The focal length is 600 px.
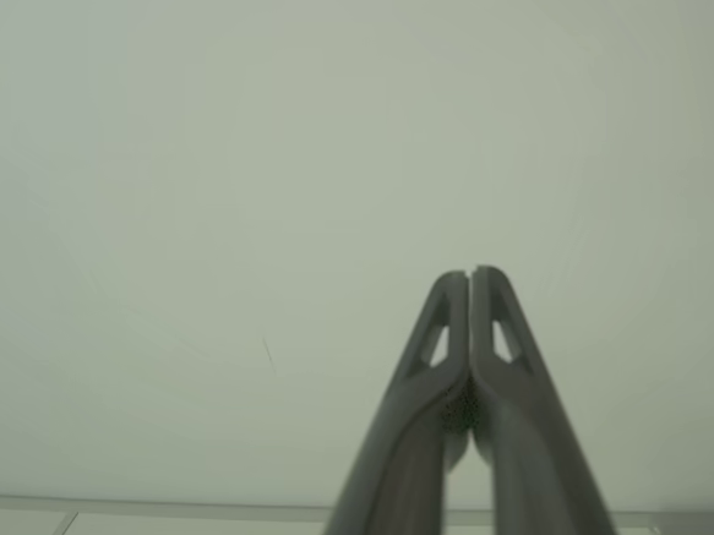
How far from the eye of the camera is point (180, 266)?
2.594 feet

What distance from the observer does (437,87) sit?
2.181 feet

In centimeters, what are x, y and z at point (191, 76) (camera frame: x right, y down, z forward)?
(-17.0, -20.0, 68.5)

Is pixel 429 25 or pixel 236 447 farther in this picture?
pixel 236 447

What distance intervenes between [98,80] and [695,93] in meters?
0.640

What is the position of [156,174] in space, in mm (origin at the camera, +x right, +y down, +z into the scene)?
(-228, -106, 749)

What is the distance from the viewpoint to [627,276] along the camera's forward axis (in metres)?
0.730

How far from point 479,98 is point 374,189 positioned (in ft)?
0.513

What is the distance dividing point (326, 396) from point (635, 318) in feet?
1.426

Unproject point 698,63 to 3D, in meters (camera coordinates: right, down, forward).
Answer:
(0.359, -0.217, 0.610)

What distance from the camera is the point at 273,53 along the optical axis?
669 millimetres

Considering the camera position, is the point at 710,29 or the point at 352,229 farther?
the point at 352,229

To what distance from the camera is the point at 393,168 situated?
2.315 ft

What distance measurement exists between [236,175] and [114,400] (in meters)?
0.376

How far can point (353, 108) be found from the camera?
0.683 m

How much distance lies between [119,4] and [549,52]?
441 millimetres

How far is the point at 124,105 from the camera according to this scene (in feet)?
2.349

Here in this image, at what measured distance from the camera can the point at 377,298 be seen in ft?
2.578

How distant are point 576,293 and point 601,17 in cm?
32.5

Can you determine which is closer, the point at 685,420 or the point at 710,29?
the point at 710,29

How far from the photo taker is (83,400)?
0.882m
